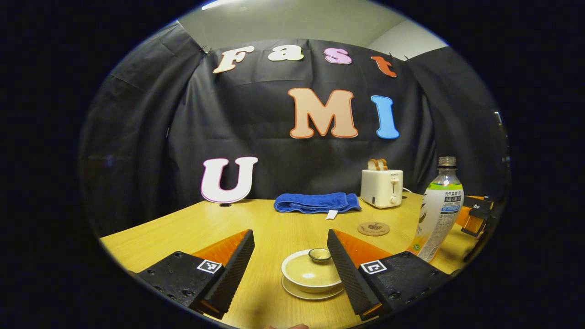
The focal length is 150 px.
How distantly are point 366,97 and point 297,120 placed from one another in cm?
50.7

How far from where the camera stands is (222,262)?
72 millimetres

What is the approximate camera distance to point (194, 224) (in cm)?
34.4

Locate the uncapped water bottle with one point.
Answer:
(438, 210)

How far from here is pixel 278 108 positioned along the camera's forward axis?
31.15 inches

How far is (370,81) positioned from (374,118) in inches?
13.35

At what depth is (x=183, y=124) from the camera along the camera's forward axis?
717 mm

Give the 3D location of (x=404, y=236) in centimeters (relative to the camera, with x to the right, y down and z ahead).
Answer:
(30.4, 21.4, 26.3)

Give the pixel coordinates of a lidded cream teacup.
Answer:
[312,272]

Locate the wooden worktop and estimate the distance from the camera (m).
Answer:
(183,228), 0.296 m

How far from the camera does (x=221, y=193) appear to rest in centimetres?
68.4

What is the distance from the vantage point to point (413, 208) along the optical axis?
18.06 inches

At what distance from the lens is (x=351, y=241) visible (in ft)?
0.367

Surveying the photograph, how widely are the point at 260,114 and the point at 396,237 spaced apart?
90.6 cm

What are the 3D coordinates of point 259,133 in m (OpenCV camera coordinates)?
(-0.192, -0.224, 0.822)

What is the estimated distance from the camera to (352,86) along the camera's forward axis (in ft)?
2.506

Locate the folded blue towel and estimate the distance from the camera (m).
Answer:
[316, 202], 0.603 m

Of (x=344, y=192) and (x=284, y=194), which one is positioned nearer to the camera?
(x=284, y=194)

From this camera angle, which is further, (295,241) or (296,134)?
(296,134)

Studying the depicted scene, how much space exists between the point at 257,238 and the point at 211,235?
0.127 m

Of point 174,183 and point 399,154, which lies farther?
point 399,154
